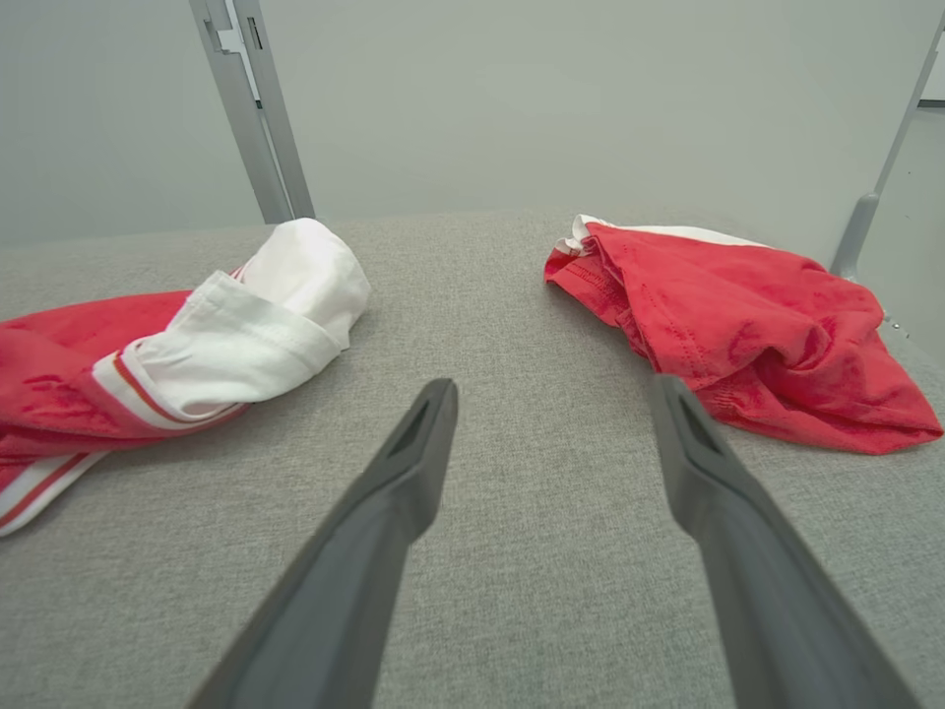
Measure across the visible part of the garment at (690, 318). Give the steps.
Actual size: about 19.3 cm
Opposite edges: (545, 277), (913, 382)
Apparent size = sqrt((913 - 545)^2 + (382 - 277)^2) = 383 px
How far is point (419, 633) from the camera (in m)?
0.16
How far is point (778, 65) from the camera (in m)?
0.70
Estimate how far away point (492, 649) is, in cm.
15.8
